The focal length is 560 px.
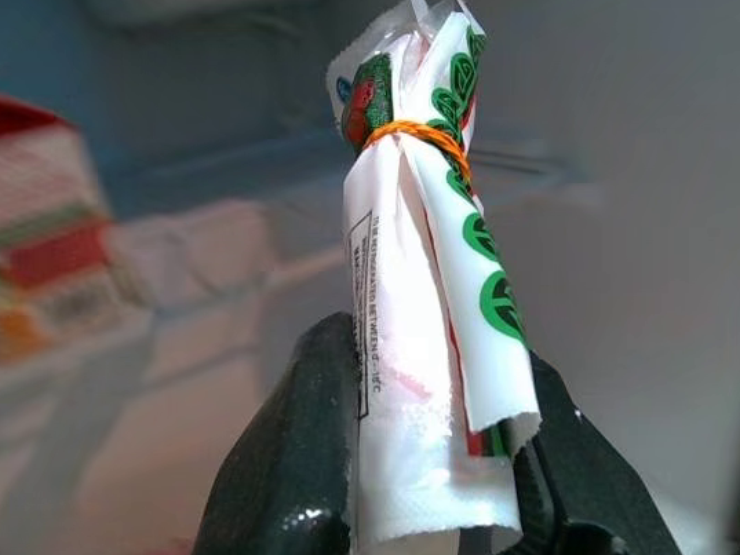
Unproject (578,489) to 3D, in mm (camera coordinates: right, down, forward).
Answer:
(23, 24, 63)

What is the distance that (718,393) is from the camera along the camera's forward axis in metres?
0.276

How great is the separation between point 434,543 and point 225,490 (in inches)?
0.97

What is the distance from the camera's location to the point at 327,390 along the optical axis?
0.234ft

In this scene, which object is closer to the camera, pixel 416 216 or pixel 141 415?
pixel 416 216

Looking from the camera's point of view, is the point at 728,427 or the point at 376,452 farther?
the point at 728,427

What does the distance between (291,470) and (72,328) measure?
0.542ft

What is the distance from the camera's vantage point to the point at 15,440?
276 mm

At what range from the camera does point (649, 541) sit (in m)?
0.061

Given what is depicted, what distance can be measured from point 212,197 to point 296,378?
26.0 cm

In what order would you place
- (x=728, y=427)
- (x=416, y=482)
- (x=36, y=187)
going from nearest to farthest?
(x=416, y=482) → (x=36, y=187) → (x=728, y=427)

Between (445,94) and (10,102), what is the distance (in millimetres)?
142

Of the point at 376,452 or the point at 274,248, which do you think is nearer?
the point at 376,452

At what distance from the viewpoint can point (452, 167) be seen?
90 millimetres

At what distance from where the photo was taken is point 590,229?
30.2cm

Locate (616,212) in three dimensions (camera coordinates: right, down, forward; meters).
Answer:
(0.125, -0.033, 0.287)

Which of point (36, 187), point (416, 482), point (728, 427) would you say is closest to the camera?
point (416, 482)

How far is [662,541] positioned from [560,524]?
12 mm

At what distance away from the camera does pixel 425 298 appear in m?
0.073

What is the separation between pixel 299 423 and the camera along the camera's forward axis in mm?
66

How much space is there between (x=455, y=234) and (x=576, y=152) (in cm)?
24.6

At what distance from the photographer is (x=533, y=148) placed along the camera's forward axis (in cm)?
31.2

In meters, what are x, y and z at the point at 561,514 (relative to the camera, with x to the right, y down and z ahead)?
(0.021, 0.026, 0.060)
